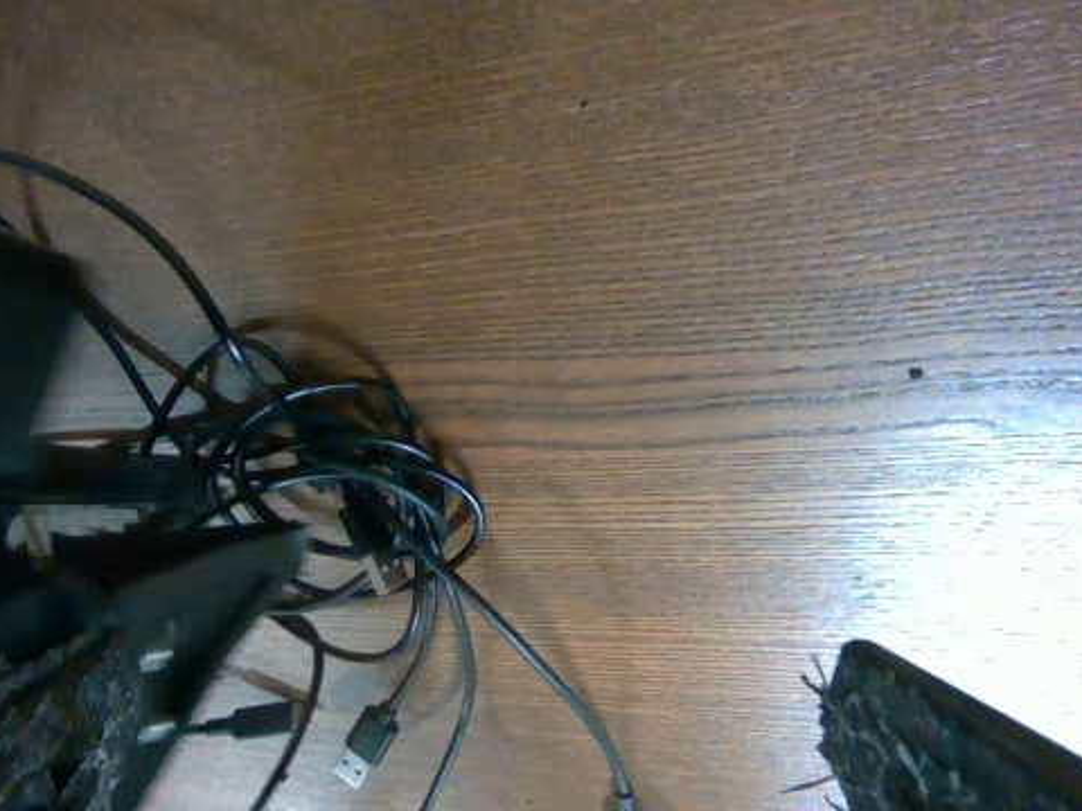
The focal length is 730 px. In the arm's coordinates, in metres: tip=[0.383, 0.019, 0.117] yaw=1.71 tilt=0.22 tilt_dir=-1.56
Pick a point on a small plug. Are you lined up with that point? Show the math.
Small plug: at (375, 731)
Going straight down, the gripper lands at: (589, 360)
Offset right in the image ≈ -0.073 m
Offset up in the image ≈ -0.154 m
Image right, in the arm's axes = (cos(yaw), sin(yaw)) = (cos(1.71), sin(1.71)) = (-0.139, 0.990)
Image up, in the arm's axes = (-sin(yaw), cos(yaw)) = (-0.990, -0.139)
Move = offset right × image right + offset up × image up = -0.073 × (-0.139, 0.990) + (-0.154) × (-0.990, -0.139) = (0.163, -0.051) m
New position = tip + move = (0.383, 0.019) + (0.163, -0.051) = (0.546, -0.032) m
Distance to move = √(0.163² + (-0.051)²) = 0.171 m
Lined up (within 0.02 m)? 0.171 ≥ 0.02, so no
